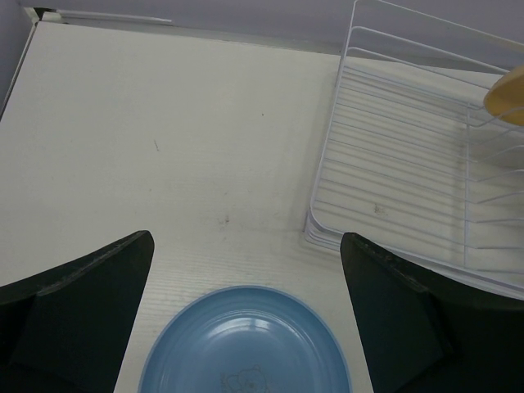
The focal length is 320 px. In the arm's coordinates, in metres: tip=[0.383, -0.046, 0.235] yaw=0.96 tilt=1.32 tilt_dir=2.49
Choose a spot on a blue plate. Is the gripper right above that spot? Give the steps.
Blue plate: pixel (246, 344)
Where the gripper would land: (228, 298)
Gap right in the picture ≈ 0.020 m
Gap up in the picture ≈ -0.043 m
Picture right, in the arm's axes = (cos(yaw), sin(yaw)) = (cos(0.96), sin(0.96)) = (0.574, 0.819)
Picture up, in the arm's axes = (-sin(yaw), cos(yaw)) = (-0.819, 0.574)
Move = gap right × picture right + gap up × picture up = 0.020 × (0.574, 0.819) + (-0.043) × (-0.819, 0.574) = (0.047, -0.008) m
Goal = tip + move = (0.383, -0.046) + (0.047, -0.008) = (0.430, -0.054) m
Distance to move = √(0.047² + (-0.008)²) = 0.048 m
Lined up (within 0.02 m)? 0.048 ≥ 0.02, so no
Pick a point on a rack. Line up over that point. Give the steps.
Rack: pixel (402, 164)
Where the gripper would land: (228, 298)
Gap right in the picture ≈ 0.229 m
Gap up in the picture ≈ 0.181 m
Picture right, in the arm's axes = (cos(yaw), sin(yaw)) = (cos(0.96), sin(0.96)) = (0.574, 0.819)
Picture up, in the arm's axes = (-sin(yaw), cos(yaw)) = (-0.819, 0.574)
Move = gap right × picture right + gap up × picture up = 0.229 × (0.574, 0.819) + 0.181 × (-0.819, 0.574) = (-0.017, 0.291) m
Goal = tip + move = (0.383, -0.046) + (-0.017, 0.291) = (0.366, 0.245) m
Distance to move = √((-0.017)² + 0.291²) = 0.291 m
Lined up already (within 0.02 m)? 0.291 ≥ 0.02, so no
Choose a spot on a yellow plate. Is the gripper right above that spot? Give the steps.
Yellow plate: pixel (508, 92)
Where the gripper would land: (228, 298)
Gap right in the picture ≈ 0.303 m
Gap up in the picture ≈ 0.216 m
Picture right, in the arm's axes = (cos(yaw), sin(yaw)) = (cos(0.96), sin(0.96)) = (0.574, 0.819)
Picture up, in the arm's axes = (-sin(yaw), cos(yaw)) = (-0.819, 0.574)
Move = gap right × picture right + gap up × picture up = 0.303 × (0.574, 0.819) + 0.216 × (-0.819, 0.574) = (-0.003, 0.372) m
Goal = tip + move = (0.383, -0.046) + (-0.003, 0.372) = (0.380, 0.326) m
Distance to move = √((-0.003)² + 0.372²) = 0.372 m
Lined up (within 0.02 m)? 0.372 ≥ 0.02, so no
